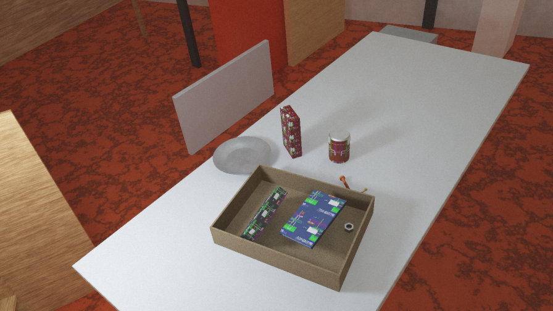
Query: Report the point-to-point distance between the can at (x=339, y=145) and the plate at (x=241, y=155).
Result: 1.2ft.
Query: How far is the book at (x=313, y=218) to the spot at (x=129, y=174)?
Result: 5.5ft.
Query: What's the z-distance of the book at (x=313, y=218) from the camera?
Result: 3.8ft.
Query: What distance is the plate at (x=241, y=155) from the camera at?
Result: 5.0ft.
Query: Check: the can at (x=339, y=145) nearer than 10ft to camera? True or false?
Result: True.
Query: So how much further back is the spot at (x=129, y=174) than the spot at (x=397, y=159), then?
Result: 3.4ft.
